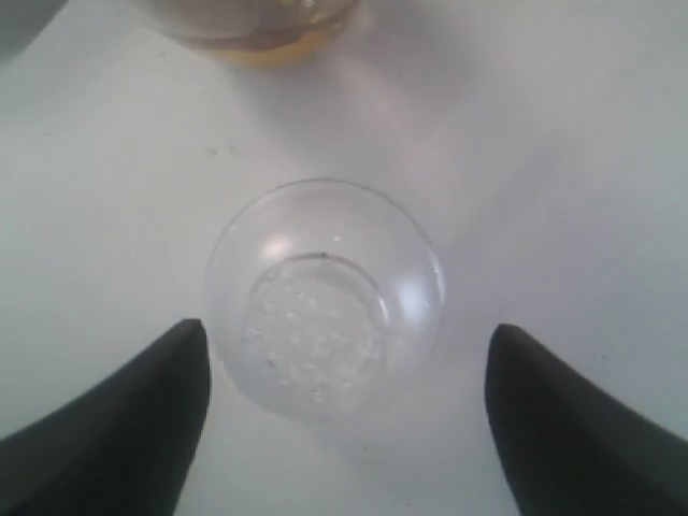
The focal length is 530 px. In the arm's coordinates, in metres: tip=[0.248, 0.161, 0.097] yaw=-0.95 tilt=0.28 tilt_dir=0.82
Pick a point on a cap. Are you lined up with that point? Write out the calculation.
Cap: at (326, 299)
Going straight down, the gripper lands at: (355, 301)
Error right in the image ≈ -0.012 m
Error up in the image ≈ 0.001 m
Image right, in the arm's axes = (cos(yaw), sin(yaw)) = (cos(-0.95), sin(-0.95)) = (0.582, -0.813)
Image up, in the arm's axes = (-sin(yaw), cos(yaw)) = (0.813, 0.582)
Move = error right * image right + error up * image up = -0.012 * (0.582, -0.813) + 0.001 * (0.813, 0.582) = (-0.006, 0.010) m
Goal = tip + move = (0.248, 0.161) + (-0.006, 0.010) = (0.242, 0.171) m
Distance to move = sqrt((-0.006)^2 + 0.010^2) = 0.012 m
Lined up (within 0.02 m)? 0.012 < 0.02, so yes
